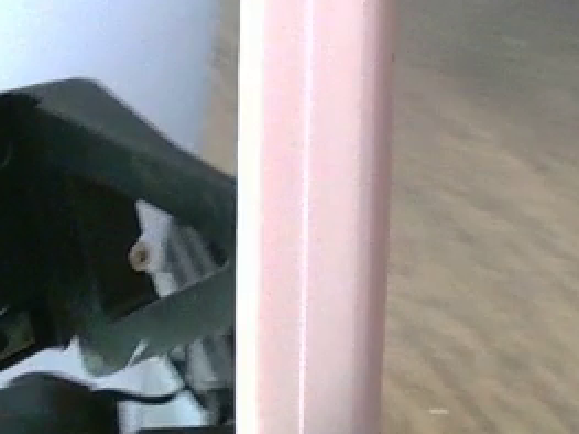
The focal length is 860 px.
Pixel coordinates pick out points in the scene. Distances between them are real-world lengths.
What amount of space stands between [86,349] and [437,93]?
0.16 m

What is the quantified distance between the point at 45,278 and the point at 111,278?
0.02 meters

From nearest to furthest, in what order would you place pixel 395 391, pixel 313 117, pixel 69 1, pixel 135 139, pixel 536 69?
pixel 313 117, pixel 135 139, pixel 536 69, pixel 395 391, pixel 69 1

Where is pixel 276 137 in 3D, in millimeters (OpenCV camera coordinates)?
(-1, -6, 67)

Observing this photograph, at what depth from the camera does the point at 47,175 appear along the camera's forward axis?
180 mm

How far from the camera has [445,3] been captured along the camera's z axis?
0.29 m

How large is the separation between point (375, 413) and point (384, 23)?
3.2 cm

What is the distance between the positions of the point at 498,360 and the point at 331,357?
0.636ft

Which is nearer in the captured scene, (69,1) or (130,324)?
(130,324)

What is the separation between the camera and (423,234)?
0.30 meters

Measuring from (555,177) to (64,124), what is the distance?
13.1cm

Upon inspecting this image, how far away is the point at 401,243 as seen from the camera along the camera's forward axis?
0.31m

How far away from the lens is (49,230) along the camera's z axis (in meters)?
0.19

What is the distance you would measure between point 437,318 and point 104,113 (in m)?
0.15

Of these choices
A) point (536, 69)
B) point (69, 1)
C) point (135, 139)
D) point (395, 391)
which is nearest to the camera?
point (135, 139)

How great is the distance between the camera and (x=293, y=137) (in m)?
0.07

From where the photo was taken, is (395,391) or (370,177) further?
(395,391)

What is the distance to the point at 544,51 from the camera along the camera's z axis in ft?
0.78

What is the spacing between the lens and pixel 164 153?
16.0 centimetres

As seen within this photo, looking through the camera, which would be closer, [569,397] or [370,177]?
[370,177]

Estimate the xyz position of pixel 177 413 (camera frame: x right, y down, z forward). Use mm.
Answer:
(-68, 118, 518)

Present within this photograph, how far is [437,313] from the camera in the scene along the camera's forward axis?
0.29m

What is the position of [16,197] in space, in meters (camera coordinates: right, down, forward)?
(-0.059, -0.004, 0.186)
